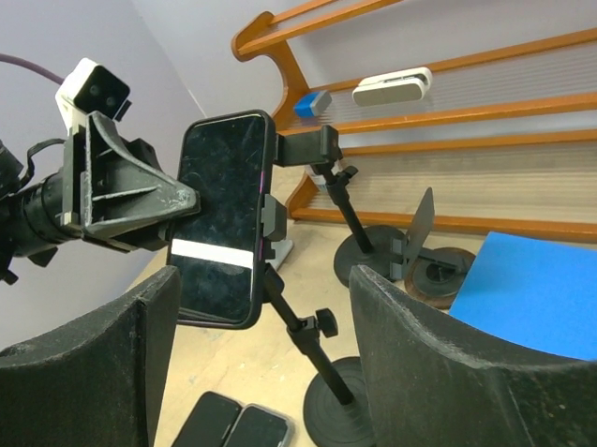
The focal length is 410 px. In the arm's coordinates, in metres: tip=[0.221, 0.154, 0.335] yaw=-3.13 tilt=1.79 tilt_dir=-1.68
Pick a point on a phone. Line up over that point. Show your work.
Phone: at (220, 220)
Where the gripper would land: below the image
Error right in the image ~ -0.053 m
Error up in the image ~ 0.111 m
Image right, in the arm's axes = (cos(yaw), sin(yaw)) = (cos(-3.13), sin(-3.13)) = (-1.000, -0.012)
Image up, in the arm's axes = (-sin(yaw), cos(yaw)) = (0.012, -1.000)
Move = error right * image right + error up * image up = -0.053 * (-1.000, -0.012) + 0.111 * (0.012, -1.000) = (0.054, -0.110) m
New position = tip + move = (0.221, 0.154) + (0.054, -0.110) = (0.275, 0.044) m
Distance to move = sqrt(0.054**2 + (-0.110)**2) = 0.123 m
Lined up before the move (within 0.02 m)? 0.123 >= 0.02, so no
